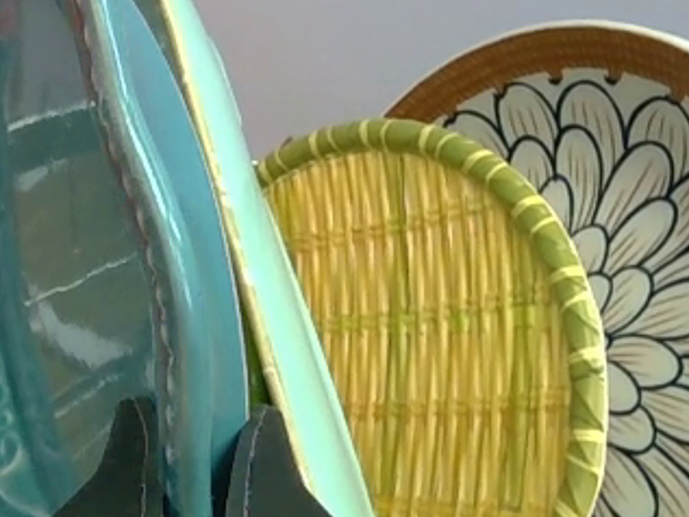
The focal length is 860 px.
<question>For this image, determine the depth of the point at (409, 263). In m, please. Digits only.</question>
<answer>0.26</answer>
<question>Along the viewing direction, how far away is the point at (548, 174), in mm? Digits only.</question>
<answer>291</answer>
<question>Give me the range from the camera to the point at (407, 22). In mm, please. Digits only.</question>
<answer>636</answer>
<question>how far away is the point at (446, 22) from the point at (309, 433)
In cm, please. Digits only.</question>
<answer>52</answer>
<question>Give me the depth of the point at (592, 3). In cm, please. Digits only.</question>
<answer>66</answer>
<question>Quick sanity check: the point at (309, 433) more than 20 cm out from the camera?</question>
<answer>no</answer>
